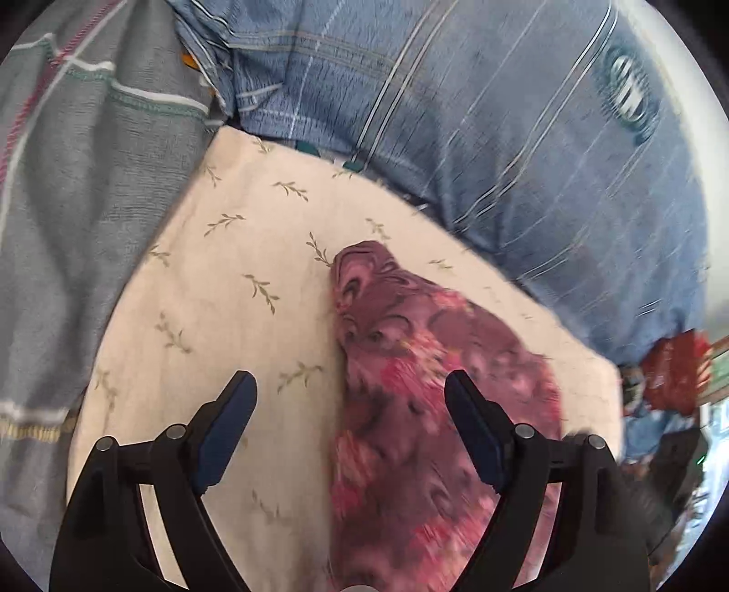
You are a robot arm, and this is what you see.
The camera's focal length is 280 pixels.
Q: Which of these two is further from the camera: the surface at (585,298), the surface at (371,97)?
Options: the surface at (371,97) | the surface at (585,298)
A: the surface at (585,298)
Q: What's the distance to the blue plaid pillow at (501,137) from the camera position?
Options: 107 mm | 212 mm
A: 212 mm
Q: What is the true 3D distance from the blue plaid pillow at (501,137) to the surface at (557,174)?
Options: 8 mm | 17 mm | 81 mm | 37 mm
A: 81 mm
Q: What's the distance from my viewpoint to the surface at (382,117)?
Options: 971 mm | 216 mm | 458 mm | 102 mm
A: 216 mm
